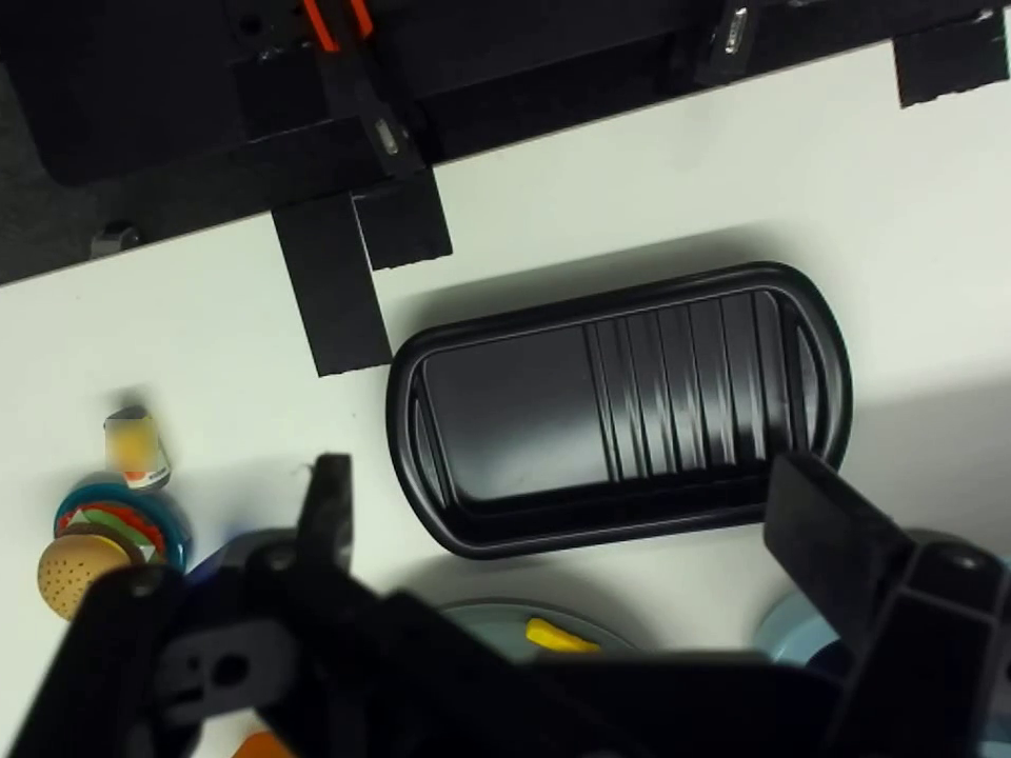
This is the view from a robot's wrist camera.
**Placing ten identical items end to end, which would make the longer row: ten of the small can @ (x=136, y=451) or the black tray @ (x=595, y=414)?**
the black tray

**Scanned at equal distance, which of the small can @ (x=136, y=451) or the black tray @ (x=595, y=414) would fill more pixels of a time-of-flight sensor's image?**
the black tray

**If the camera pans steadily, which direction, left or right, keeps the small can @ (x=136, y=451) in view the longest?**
left

